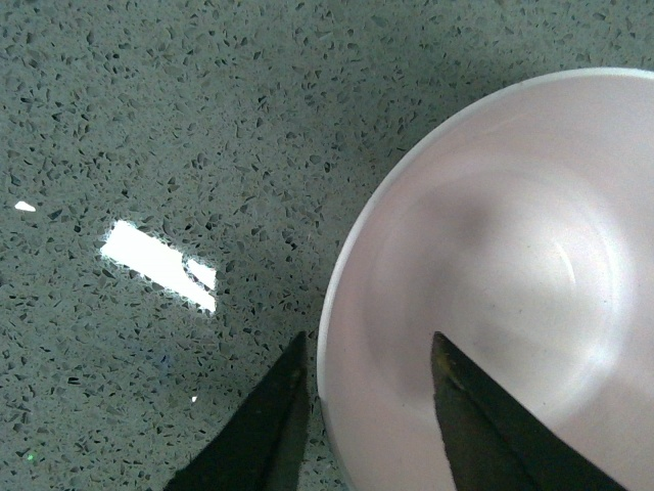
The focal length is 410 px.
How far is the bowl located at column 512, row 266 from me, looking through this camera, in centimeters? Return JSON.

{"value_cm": 12.8}

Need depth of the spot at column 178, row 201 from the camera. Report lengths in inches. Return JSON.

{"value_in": 4.7}

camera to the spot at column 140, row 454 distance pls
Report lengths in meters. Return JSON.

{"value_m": 0.124}

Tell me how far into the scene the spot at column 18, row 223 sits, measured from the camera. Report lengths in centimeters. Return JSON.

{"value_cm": 11.5}

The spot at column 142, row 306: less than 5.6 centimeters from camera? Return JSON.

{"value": false}

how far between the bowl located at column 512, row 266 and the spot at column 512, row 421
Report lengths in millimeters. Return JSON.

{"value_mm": 68}

